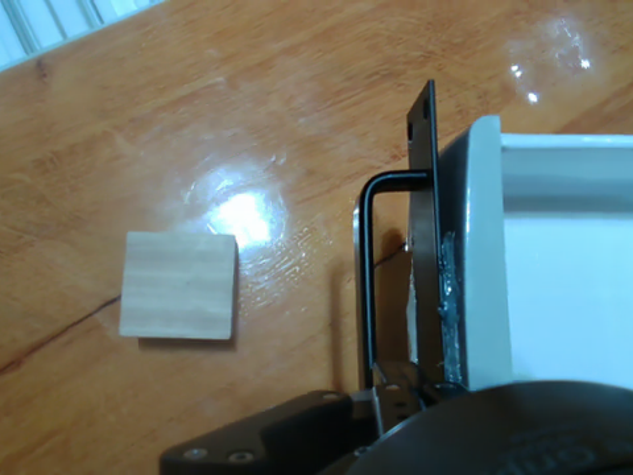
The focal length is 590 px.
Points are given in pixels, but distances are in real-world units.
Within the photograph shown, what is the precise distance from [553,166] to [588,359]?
10.8 centimetres

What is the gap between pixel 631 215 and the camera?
30.8 centimetres

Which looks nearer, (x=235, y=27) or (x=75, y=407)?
(x=75, y=407)

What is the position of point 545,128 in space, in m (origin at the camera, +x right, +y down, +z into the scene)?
(0.159, -0.076, 0.423)

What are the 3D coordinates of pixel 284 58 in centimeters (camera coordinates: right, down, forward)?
(-2.2, -12.2, 40.8)

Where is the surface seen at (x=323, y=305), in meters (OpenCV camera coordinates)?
(0.005, 0.045, 0.392)

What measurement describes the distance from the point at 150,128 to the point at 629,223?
288 mm

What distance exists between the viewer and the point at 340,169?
15.89 inches

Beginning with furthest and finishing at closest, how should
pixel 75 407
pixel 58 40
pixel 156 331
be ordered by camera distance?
pixel 58 40
pixel 75 407
pixel 156 331

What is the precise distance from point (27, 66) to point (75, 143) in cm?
6.1

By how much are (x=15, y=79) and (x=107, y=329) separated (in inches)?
6.87

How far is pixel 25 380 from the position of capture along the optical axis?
365 mm

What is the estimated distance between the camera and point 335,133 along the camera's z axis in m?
0.406

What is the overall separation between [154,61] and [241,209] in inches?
4.56

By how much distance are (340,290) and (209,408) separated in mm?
113

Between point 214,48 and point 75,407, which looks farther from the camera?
point 214,48

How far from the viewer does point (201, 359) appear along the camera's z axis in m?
0.379

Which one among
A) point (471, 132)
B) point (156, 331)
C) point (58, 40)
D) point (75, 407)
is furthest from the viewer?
point (58, 40)

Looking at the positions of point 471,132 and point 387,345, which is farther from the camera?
point 387,345

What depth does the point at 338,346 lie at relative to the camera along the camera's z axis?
0.390 metres

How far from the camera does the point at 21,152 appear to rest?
0.382 m

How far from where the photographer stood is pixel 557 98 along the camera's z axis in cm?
42.6

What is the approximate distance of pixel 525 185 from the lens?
0.278 meters
